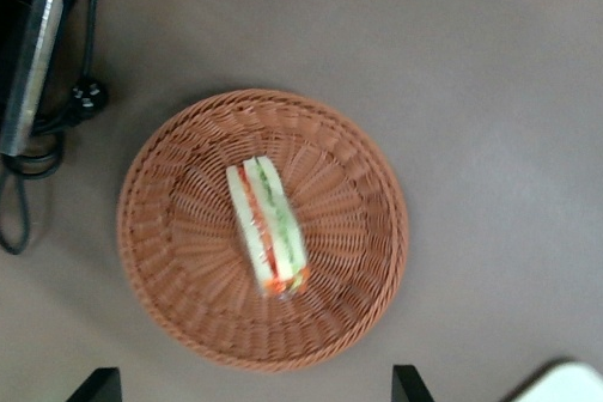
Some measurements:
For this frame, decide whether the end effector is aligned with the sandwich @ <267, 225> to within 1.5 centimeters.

no

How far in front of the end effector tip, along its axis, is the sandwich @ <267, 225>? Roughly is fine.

11 inches

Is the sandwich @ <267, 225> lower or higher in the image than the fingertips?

higher

